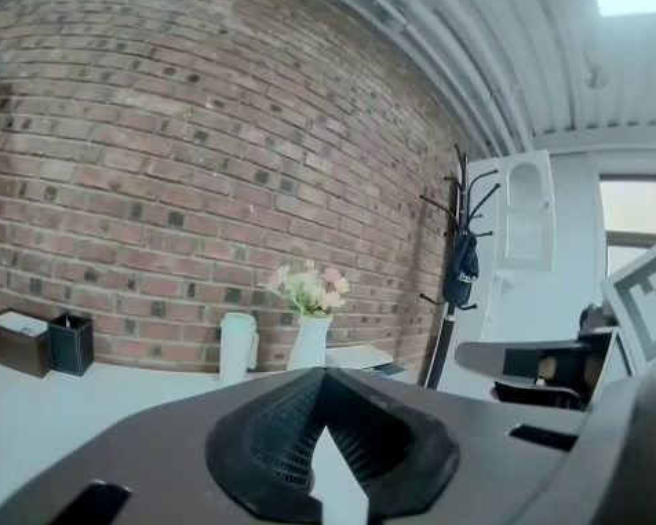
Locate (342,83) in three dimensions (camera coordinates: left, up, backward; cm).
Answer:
(-6.6, 74.1, -71.3)

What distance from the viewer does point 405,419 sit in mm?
57

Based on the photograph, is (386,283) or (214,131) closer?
(214,131)

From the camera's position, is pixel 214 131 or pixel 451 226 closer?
pixel 214 131

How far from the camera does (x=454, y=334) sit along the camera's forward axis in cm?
105.5

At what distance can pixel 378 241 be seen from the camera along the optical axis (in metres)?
0.863

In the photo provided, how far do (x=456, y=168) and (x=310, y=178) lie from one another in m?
1.239

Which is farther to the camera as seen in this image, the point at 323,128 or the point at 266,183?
the point at 323,128

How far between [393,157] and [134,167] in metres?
0.974

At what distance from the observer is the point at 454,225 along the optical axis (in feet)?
4.072

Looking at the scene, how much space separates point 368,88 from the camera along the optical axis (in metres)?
0.796

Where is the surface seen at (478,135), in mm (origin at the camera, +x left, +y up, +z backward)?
(-1428, 1203, -1568)

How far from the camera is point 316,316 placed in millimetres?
449

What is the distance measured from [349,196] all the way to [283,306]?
463mm

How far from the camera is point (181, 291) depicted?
46.6 centimetres

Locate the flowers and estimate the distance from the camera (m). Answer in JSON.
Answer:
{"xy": [310, 287], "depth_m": 0.434}

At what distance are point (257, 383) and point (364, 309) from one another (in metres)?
0.790

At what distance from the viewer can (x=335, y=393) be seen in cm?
9.3
